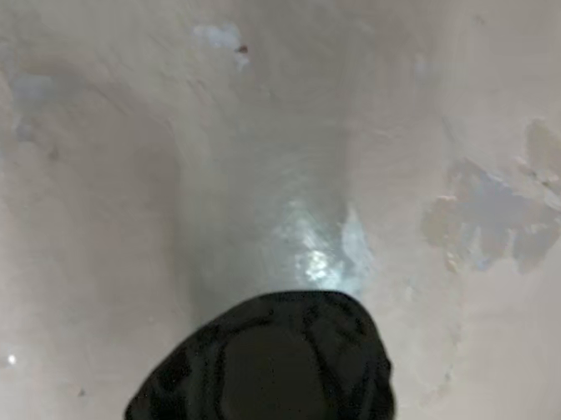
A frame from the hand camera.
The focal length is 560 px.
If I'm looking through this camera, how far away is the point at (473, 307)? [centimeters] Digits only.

18.1

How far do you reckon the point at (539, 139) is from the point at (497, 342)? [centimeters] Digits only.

6.7

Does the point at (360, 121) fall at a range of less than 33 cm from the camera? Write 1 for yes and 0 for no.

1

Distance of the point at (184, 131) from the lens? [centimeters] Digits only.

11.7

